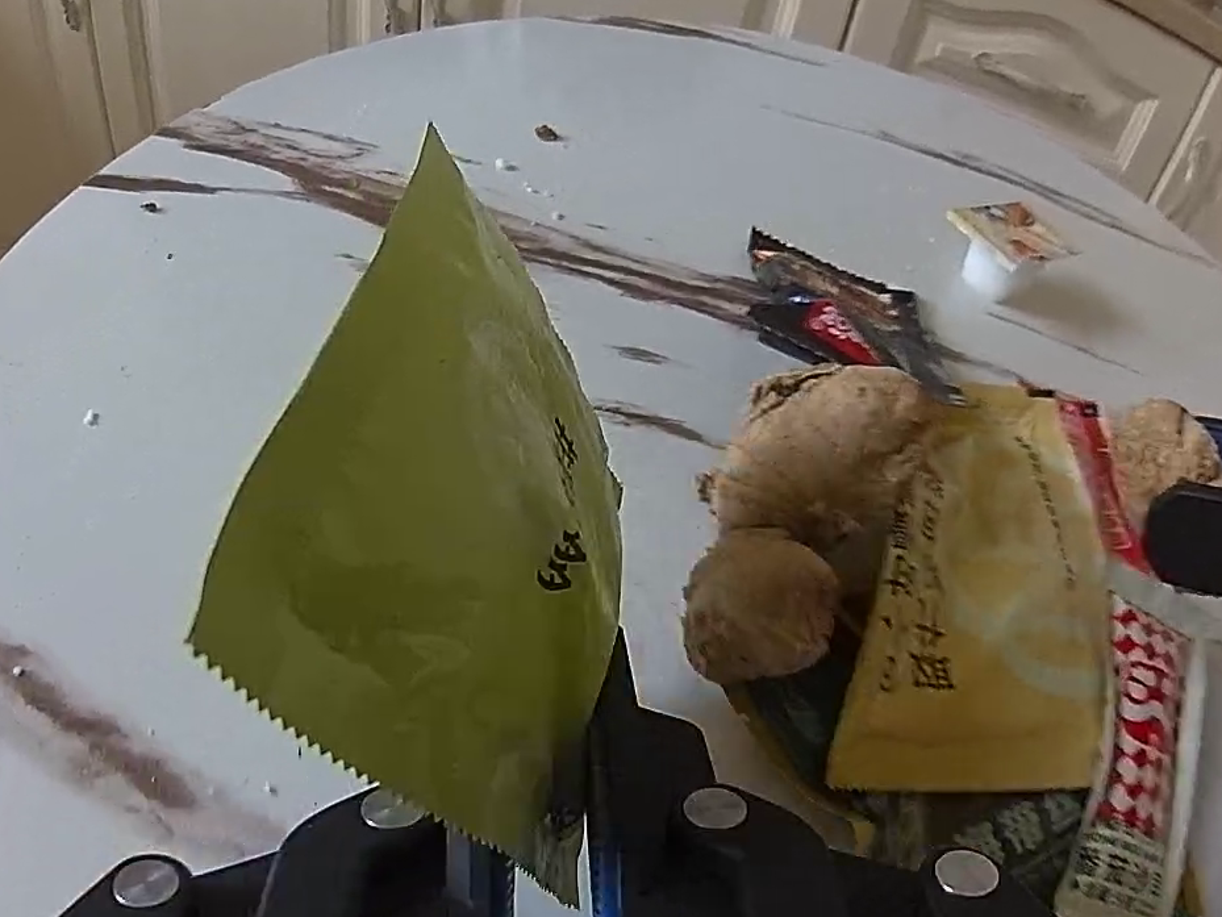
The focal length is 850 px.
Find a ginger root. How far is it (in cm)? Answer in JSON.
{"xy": [762, 596], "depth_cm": 14.7}
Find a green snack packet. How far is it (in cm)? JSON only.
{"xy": [411, 584], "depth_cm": 6.7}
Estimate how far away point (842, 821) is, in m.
0.138
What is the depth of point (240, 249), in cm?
23.5
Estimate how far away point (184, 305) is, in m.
0.216
